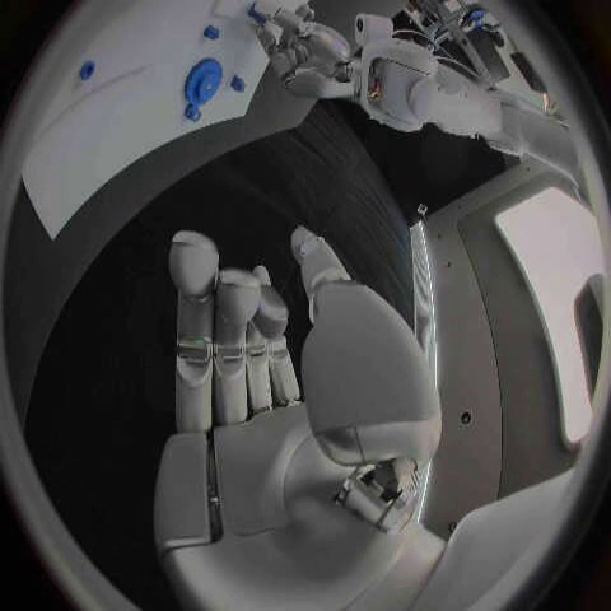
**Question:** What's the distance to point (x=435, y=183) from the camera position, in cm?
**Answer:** 185.8 cm or so.

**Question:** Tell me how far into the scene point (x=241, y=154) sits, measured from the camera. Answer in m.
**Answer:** The depth is 0.729 m.

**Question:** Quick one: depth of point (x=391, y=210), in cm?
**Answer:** Maybe 196.4 cm.

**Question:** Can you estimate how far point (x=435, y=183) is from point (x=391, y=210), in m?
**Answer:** The distance is about 0.970 m.

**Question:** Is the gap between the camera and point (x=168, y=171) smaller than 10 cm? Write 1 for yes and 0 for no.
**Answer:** 0

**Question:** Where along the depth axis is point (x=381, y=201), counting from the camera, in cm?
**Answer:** The camera is 179.2 cm from point (x=381, y=201).

